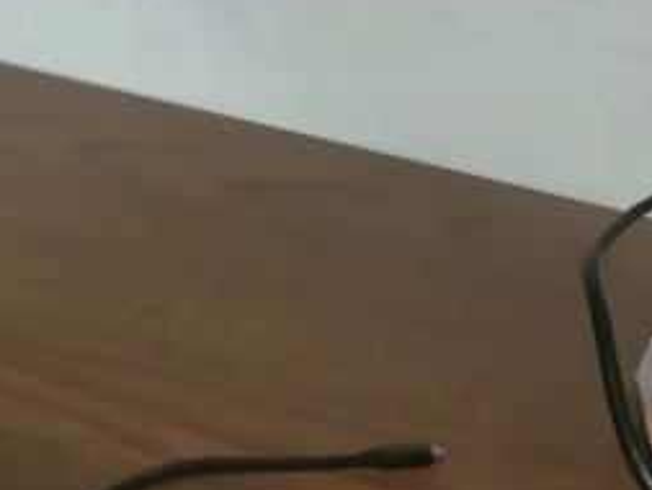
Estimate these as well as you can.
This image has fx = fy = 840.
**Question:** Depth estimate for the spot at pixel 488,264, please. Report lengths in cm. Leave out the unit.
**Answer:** 49.5

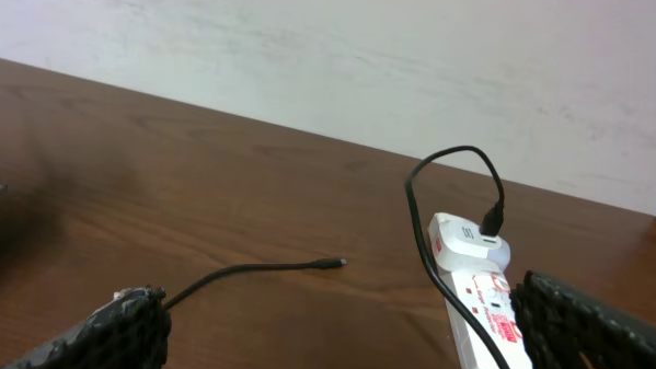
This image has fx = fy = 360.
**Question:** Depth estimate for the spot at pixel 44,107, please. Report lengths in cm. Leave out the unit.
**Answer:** 49.8

